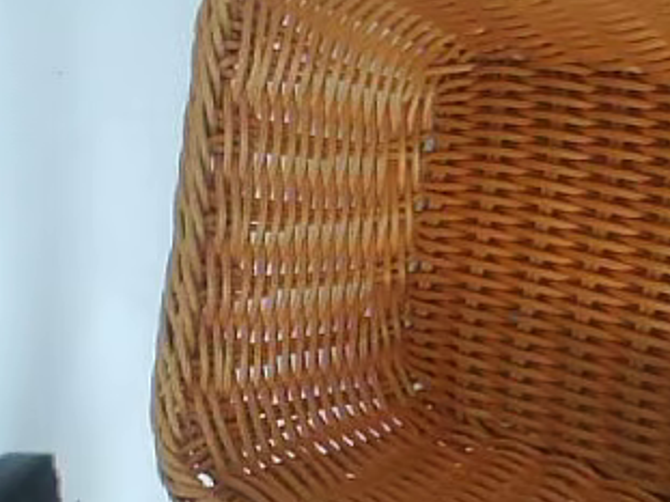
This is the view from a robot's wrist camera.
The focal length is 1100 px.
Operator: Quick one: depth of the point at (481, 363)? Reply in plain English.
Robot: Measured from the camera, the point at (481, 363) is 13.7 inches away.
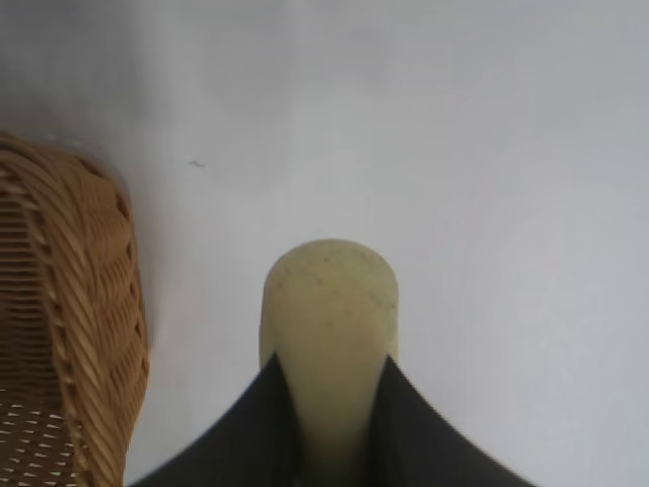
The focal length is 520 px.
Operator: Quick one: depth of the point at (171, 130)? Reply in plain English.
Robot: Measured from the camera, the point at (171, 130) is 9.6 inches away.
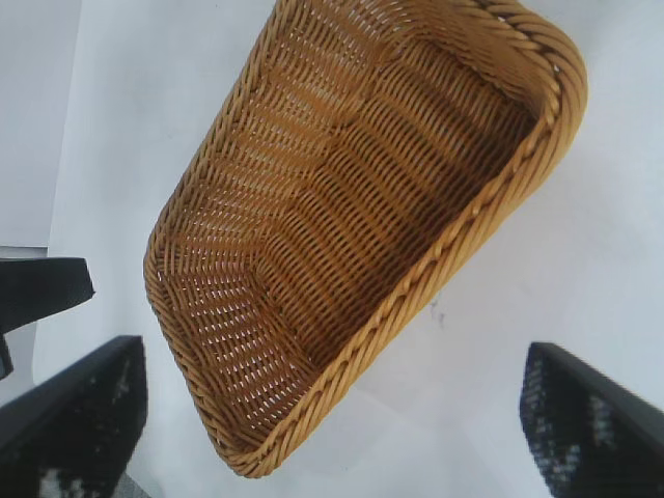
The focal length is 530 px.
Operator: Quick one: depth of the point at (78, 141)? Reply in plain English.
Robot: Measured from the camera, the point at (78, 141) is 24.6 inches away.
